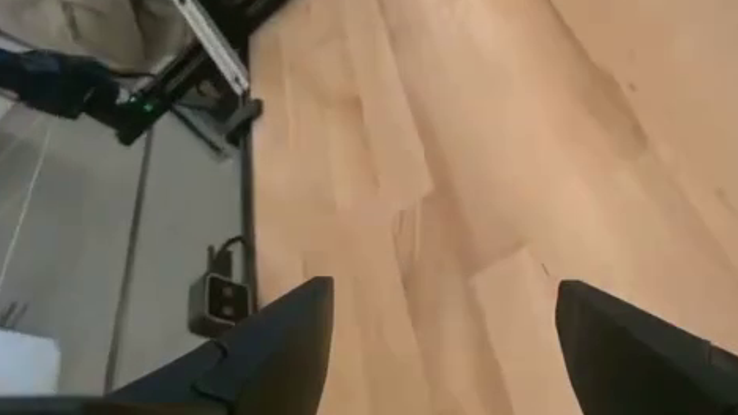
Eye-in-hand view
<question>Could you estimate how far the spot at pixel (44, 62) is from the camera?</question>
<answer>The depth is 29 inches.</answer>
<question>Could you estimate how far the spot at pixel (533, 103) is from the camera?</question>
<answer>The depth is 14 inches.</answer>
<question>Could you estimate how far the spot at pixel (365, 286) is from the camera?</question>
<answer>The depth is 15 inches.</answer>
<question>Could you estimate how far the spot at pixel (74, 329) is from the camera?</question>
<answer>The depth is 105 inches.</answer>
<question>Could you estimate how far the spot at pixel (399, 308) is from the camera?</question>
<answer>The depth is 14 inches.</answer>
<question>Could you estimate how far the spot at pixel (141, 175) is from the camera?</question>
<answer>The depth is 116 inches.</answer>
